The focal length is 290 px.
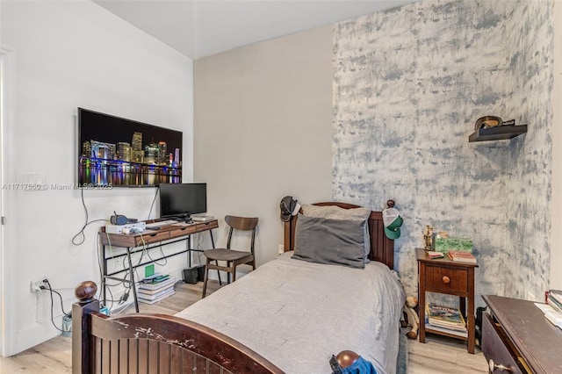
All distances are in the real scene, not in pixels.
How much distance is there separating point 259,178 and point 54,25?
7.48 feet

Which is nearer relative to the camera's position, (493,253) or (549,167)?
(549,167)

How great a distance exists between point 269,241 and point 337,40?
7.57 feet

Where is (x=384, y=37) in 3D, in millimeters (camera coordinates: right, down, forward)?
(1000, -1451, 2768)

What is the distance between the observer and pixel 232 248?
357 cm

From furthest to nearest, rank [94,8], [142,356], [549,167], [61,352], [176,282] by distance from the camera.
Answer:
1. [176,282]
2. [94,8]
3. [61,352]
4. [549,167]
5. [142,356]

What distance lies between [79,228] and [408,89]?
3.27m

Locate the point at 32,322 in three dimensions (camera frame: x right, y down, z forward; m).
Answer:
(-1.95, 1.06, 2.24)

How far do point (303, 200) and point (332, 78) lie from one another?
132 cm

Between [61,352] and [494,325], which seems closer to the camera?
[494,325]

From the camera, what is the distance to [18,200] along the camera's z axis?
2146 millimetres

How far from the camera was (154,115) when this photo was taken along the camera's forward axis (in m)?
3.32

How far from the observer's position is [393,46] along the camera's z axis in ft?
8.96

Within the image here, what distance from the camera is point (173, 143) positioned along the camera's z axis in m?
3.47

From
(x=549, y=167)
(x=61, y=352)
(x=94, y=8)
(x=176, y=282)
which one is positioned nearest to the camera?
(x=549, y=167)

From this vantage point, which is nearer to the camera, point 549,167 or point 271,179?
point 549,167

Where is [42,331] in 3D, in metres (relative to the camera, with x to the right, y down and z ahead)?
(-1.92, 1.16, 2.30)

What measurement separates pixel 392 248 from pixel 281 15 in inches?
98.6

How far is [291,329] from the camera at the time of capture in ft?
4.57

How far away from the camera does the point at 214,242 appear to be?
12.3 ft

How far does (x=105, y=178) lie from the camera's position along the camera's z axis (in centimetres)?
271

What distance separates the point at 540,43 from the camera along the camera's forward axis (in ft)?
5.88

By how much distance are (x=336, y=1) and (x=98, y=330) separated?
298 cm
